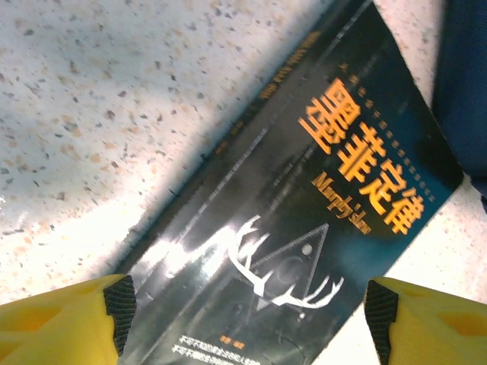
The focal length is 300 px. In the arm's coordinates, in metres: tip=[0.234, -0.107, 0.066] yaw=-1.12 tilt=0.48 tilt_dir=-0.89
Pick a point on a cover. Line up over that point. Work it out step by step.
Cover: pixel (303, 220)
Where the gripper would land: (203, 229)
Error right in the picture ≈ 0.052 m
Error up in the picture ≈ -0.007 m, ignoring height (the point only appears above the landing spot because of the viewpoint)
Picture right, in the arm's axes = (cos(yaw), sin(yaw)) = (cos(-1.12), sin(-1.12)) = (0.436, -0.900)
Picture up, in the arm's axes = (-sin(yaw), cos(yaw)) = (0.900, 0.436)
Move = error right · picture right + error up · picture up = 0.052 · (0.436, -0.900) + (-0.007) · (0.900, 0.436) = (0.016, -0.050) m
Goal = tip + move = (0.234, -0.107) + (0.016, -0.050) = (0.250, -0.157) m
Distance to move = √(0.016² + (-0.050)²) = 0.052 m
Lined up to begin with (within 0.02 m)? 0.052 ≥ 0.02, so no
